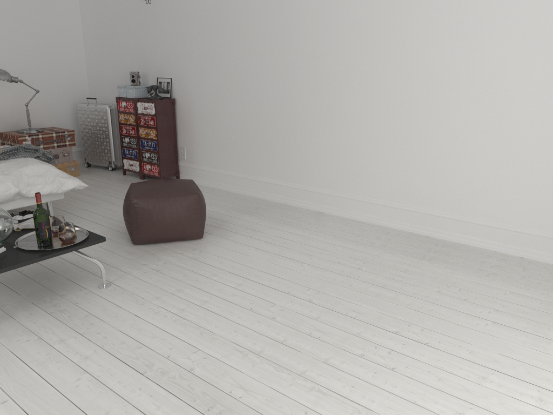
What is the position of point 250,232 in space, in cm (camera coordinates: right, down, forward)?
(-21, 20, 386)

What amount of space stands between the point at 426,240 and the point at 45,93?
498 centimetres

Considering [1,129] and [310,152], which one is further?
[1,129]

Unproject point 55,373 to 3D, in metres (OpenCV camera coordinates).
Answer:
(-0.97, 0.73, 2.11)

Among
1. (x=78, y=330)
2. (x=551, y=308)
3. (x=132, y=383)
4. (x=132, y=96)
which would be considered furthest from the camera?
(x=132, y=96)

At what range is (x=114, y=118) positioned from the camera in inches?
233

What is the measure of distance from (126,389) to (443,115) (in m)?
2.79

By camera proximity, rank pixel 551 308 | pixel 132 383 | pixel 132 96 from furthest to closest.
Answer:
pixel 132 96 > pixel 551 308 > pixel 132 383

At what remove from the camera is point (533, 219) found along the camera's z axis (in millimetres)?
3286

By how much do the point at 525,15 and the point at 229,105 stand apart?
9.01ft

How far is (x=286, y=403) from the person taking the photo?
6.28 ft

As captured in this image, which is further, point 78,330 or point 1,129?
point 1,129

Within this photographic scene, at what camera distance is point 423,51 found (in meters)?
3.50

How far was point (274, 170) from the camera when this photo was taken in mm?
4677

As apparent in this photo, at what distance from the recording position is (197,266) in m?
3.21

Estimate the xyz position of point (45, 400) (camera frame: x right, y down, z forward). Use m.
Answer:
(-0.94, 0.78, 1.94)

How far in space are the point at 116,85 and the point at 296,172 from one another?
2933 mm

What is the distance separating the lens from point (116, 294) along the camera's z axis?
282cm

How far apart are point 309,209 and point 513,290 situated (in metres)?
1.99

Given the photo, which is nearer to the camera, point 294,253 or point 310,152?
point 294,253

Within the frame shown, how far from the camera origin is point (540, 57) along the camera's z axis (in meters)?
3.04

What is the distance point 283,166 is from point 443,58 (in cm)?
175

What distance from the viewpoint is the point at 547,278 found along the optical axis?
9.94ft
